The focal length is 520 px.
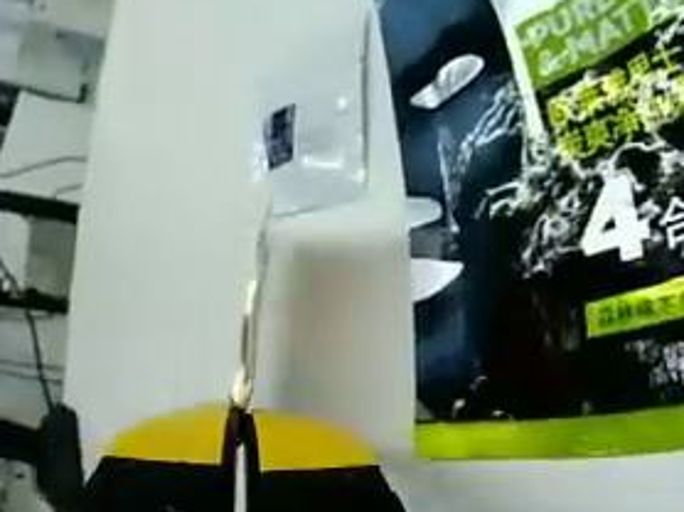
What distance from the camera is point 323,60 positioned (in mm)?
183

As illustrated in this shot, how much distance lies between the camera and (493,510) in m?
0.110

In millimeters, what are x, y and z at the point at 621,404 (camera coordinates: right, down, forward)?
(56, 31, 89)

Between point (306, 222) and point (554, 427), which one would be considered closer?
point (554, 427)

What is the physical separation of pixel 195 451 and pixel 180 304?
0.563ft

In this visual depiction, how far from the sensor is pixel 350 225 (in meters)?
0.163

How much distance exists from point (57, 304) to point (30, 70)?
2.920 meters

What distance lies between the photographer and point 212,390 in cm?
21.6

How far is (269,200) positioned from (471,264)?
10.1 centimetres

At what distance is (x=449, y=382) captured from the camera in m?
0.124

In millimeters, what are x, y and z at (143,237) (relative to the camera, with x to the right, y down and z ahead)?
(-122, -10, 307)

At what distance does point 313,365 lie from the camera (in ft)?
0.549

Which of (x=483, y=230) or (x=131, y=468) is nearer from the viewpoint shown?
(x=131, y=468)

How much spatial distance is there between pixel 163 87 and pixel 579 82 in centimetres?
28.8

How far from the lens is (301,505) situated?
7.8 cm

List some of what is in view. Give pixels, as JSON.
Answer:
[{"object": "small clear packet", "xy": [308, 144]}]

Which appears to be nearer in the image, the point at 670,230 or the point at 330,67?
the point at 670,230

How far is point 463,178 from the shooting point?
12.6cm
